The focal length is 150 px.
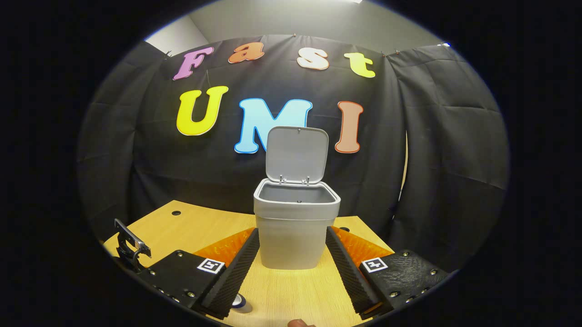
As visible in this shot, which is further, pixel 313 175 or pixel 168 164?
pixel 168 164

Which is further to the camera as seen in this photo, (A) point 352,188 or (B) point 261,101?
(A) point 352,188

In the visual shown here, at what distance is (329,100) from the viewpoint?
24.33 inches

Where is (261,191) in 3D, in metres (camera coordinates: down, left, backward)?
(0.068, 0.079, -0.354)

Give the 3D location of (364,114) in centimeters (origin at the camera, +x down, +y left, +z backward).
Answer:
(-31.6, -37.3, -64.4)

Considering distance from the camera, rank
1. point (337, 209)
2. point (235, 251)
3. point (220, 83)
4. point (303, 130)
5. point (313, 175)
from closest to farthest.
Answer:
point (235, 251), point (337, 209), point (303, 130), point (313, 175), point (220, 83)

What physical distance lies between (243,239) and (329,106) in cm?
68.8

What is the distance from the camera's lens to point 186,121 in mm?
559

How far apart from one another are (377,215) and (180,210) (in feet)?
3.681

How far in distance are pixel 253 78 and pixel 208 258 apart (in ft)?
2.574

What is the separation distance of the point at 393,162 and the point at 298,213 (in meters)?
0.677

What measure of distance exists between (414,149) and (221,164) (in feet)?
3.275

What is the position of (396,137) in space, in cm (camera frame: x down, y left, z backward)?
(-19.1, -57.4, -64.0)

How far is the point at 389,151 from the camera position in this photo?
660 millimetres

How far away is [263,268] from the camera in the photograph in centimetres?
33.4

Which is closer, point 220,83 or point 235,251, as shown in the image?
point 235,251

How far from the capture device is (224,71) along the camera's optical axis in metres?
0.552

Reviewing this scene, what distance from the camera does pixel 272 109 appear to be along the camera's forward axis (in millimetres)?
605

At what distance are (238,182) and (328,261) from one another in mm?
549

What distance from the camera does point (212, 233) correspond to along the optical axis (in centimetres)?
45.9

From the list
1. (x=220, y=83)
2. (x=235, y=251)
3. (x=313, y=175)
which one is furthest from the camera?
(x=220, y=83)

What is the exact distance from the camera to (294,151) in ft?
1.447

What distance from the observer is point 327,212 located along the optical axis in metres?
0.290
